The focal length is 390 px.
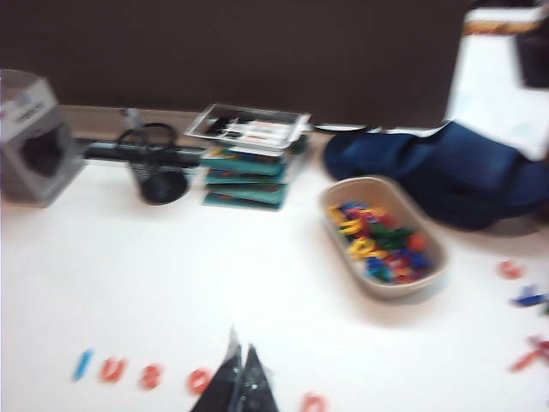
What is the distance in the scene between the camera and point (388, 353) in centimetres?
41.2

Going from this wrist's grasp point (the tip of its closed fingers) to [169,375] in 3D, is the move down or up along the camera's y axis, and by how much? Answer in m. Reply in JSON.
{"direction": "down", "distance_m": 0.143}

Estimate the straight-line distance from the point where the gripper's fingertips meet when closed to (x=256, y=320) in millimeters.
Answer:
370

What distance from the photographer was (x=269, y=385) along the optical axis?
0.390 meters

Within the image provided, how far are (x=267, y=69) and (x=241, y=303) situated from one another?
0.395 metres

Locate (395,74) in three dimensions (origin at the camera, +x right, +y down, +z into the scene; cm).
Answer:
(18.4, -20.8, 62.3)

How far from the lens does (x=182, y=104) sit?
749 mm

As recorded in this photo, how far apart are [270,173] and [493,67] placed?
0.647 meters

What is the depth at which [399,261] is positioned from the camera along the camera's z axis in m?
0.485

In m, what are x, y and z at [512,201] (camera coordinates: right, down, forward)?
(0.279, -0.004, 0.470)

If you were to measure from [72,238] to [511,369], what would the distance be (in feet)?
1.907

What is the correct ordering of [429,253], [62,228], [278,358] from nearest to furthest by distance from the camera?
[278,358] < [429,253] < [62,228]

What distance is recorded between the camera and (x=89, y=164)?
72.2 centimetres

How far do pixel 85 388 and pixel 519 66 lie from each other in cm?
101.6

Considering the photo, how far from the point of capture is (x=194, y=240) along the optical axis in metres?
0.556

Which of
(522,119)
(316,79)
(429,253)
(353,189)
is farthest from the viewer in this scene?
(522,119)

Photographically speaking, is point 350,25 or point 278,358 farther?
point 350,25

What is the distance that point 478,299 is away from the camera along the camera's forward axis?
0.451 meters

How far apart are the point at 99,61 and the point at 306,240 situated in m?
0.521

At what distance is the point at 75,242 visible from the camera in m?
0.573

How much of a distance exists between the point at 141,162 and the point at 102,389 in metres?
0.306

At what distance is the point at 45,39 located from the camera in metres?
0.719

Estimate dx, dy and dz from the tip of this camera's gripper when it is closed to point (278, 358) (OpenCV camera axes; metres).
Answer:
(0.008, 0.126, 0.321)

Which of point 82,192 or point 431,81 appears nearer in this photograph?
point 431,81

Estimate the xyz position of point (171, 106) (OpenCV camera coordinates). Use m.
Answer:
(-0.208, -0.190, 0.758)

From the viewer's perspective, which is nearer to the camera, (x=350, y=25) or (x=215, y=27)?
(x=350, y=25)

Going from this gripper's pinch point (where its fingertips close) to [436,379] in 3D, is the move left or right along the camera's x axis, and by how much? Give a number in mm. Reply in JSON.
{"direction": "right", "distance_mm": 164}
